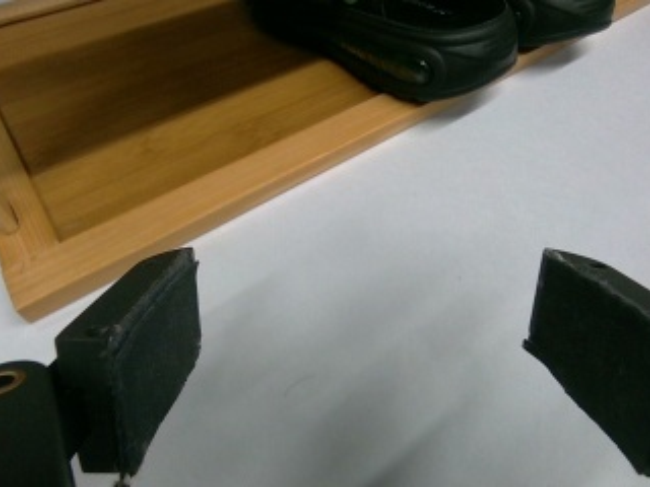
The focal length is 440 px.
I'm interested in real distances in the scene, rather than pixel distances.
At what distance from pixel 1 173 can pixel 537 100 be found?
260mm

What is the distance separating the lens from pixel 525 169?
0.672 ft

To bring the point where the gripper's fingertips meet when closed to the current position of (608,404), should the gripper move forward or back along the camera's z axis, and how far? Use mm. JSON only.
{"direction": "back", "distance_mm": 38}

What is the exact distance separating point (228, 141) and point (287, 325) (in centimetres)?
9.5

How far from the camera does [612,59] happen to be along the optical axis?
0.857 ft

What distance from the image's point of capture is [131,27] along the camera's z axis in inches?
10.47

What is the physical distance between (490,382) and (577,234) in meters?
0.080

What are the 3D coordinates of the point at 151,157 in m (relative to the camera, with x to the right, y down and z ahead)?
(-0.077, -0.038, 0.197)

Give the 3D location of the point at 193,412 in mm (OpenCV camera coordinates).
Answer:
(-41, 53, 137)

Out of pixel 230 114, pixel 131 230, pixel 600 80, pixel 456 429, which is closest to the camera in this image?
pixel 456 429

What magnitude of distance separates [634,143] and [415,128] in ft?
0.358

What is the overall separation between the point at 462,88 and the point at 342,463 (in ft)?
0.540

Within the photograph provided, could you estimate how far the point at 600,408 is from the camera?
77 millimetres

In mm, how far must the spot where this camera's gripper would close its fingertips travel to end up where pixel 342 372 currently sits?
48

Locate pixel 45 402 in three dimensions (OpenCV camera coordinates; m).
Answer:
(-0.036, 0.020, 0.056)

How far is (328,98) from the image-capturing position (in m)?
0.224

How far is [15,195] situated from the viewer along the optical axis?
0.176 meters

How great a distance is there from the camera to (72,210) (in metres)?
0.178

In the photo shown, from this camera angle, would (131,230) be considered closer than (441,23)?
Yes

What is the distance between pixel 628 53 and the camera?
10.45 inches

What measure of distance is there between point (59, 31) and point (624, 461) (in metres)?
0.341

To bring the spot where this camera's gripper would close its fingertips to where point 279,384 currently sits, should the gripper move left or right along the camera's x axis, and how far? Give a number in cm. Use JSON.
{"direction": "left", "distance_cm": 2.5}

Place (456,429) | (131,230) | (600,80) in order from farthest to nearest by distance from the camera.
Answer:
1. (600,80)
2. (131,230)
3. (456,429)

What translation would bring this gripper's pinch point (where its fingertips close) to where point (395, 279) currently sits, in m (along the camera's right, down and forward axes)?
(0.017, 0.006, 0.055)

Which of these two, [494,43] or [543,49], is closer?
[494,43]

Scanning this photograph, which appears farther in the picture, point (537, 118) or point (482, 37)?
point (537, 118)

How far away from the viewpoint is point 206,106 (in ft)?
0.718
